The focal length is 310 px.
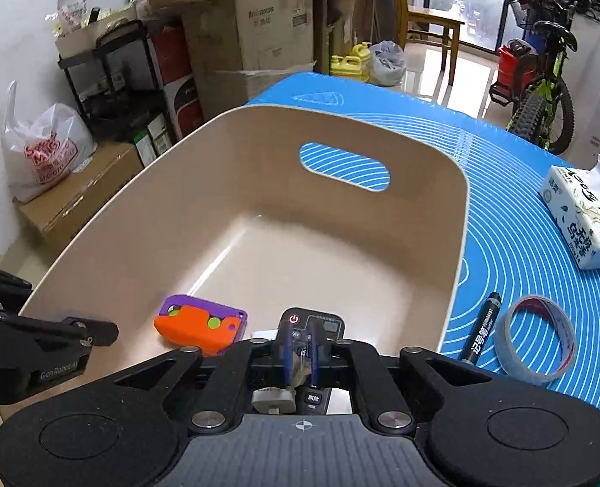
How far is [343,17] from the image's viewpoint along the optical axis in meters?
1.215

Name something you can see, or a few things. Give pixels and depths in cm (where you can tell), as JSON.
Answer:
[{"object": "black marker", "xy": [481, 333], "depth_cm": 22.2}, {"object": "blue mat", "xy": [517, 170], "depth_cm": 37.3}, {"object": "tape roll", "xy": [533, 339], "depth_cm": 22.4}, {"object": "bicycle", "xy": [538, 82], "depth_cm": 63.6}, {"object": "remote", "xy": [314, 322]}, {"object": "tissue pack", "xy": [584, 217]}]

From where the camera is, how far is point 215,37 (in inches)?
30.86

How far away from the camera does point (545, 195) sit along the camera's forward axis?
327 mm

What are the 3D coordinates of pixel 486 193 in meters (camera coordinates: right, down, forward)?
(0.233, -0.065, 0.344)

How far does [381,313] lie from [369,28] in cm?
184.7

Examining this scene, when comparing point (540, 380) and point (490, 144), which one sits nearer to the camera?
point (540, 380)

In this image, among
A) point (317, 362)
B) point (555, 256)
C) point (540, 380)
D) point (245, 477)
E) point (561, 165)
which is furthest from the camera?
point (561, 165)

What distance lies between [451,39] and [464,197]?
2.042m

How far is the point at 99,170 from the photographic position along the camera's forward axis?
816 millimetres

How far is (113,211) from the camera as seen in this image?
0.185m

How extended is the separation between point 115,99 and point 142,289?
960mm

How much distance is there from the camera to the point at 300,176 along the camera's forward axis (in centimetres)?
28.5

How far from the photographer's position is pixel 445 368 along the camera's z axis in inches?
3.03

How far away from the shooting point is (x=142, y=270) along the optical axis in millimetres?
225

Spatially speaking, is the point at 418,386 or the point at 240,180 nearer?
the point at 418,386

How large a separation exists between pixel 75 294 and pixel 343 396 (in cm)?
20.1

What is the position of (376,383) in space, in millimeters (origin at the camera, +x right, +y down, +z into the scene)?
(18, 34, 70)
